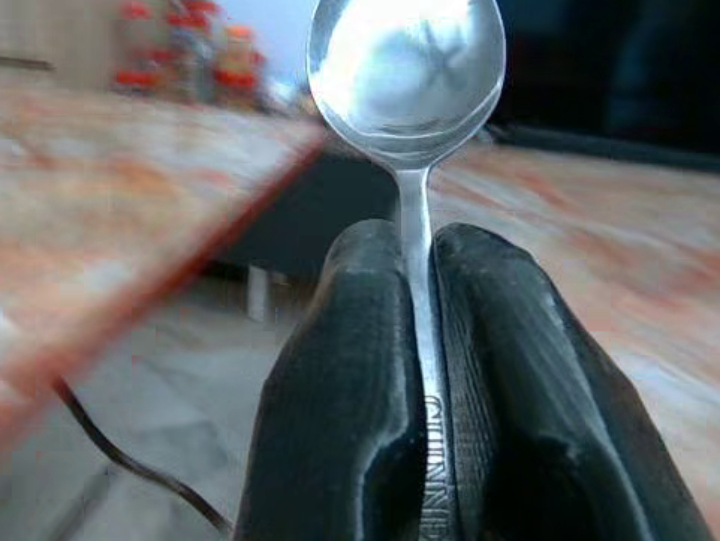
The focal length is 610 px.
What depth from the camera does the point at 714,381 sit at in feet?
1.115

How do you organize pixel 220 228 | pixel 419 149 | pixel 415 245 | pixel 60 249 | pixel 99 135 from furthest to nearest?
1. pixel 99 135
2. pixel 220 228
3. pixel 60 249
4. pixel 419 149
5. pixel 415 245

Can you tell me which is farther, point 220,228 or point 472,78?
point 220,228

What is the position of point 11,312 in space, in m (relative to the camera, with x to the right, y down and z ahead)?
(-0.203, 0.025, 0.340)

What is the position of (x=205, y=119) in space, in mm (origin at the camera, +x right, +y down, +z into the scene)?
(-234, -228, 910)

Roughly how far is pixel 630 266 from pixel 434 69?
42.2 centimetres

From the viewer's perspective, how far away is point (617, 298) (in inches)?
16.95

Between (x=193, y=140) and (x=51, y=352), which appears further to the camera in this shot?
(x=193, y=140)

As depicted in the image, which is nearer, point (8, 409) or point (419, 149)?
point (419, 149)

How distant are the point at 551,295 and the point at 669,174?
3.085 feet

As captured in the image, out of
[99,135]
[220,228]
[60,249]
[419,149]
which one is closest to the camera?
[419,149]

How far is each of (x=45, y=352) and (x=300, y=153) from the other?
0.514 m

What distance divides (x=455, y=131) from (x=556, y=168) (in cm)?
76.5

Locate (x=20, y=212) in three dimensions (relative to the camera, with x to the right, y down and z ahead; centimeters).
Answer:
(-28.3, -4.8, 48.9)

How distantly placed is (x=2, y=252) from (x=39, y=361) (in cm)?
14.6

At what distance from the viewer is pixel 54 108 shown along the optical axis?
880 mm

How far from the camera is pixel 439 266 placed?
84 millimetres

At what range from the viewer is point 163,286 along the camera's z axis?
420 millimetres

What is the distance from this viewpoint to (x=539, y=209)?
626 millimetres

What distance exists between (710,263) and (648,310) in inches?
5.52

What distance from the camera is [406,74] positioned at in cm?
11.9

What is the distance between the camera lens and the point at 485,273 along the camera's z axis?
7.3 cm

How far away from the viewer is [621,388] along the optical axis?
0.066 m
